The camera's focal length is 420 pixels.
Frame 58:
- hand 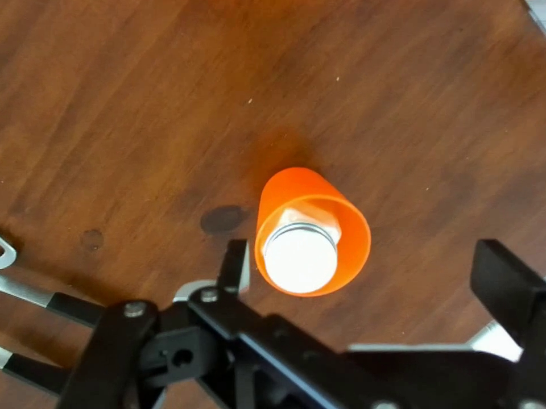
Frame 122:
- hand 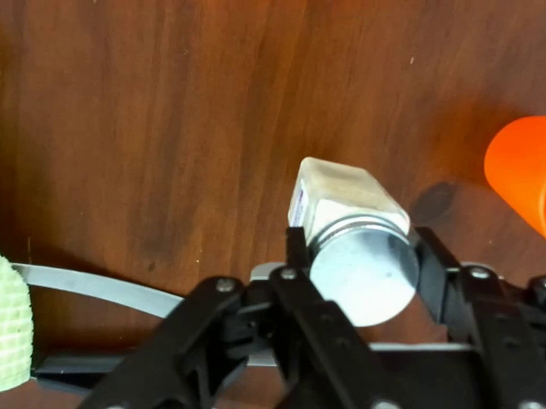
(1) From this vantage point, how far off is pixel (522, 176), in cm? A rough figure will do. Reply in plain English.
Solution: The scene depth at pixel (522, 176) is 23 centimetres.
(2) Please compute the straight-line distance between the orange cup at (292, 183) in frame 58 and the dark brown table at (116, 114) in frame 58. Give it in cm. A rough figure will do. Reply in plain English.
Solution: In the real scene, the orange cup at (292, 183) in frame 58 and the dark brown table at (116, 114) in frame 58 are separated by 14 centimetres, point to point.
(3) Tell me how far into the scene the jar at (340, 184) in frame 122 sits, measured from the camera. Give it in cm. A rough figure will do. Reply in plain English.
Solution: The depth of the jar at (340, 184) in frame 122 is 19 centimetres.
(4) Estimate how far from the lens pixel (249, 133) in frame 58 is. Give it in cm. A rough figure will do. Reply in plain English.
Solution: Pixel (249, 133) in frame 58 is at a depth of 32 centimetres.
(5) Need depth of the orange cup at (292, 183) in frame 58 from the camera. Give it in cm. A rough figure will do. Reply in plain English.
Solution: Along the camera's viewing axis, the orange cup at (292, 183) in frame 58 is 29 centimetres out.
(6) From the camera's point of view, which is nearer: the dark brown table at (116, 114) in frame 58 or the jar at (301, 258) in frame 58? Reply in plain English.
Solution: Between the dark brown table at (116, 114) in frame 58 and the jar at (301, 258) in frame 58, the one that comes first in depth is the jar.
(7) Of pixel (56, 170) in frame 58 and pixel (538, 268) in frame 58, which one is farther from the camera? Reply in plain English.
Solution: From the camera's viewpoint, the farther of pixel (538, 268) in frame 58 and pixel (56, 170) in frame 58 is pixel (538, 268) in frame 58.
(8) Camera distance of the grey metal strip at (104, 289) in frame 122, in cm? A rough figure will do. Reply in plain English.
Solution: From where the picture was taken, the grey metal strip at (104, 289) in frame 122 is about 31 centimetres away.
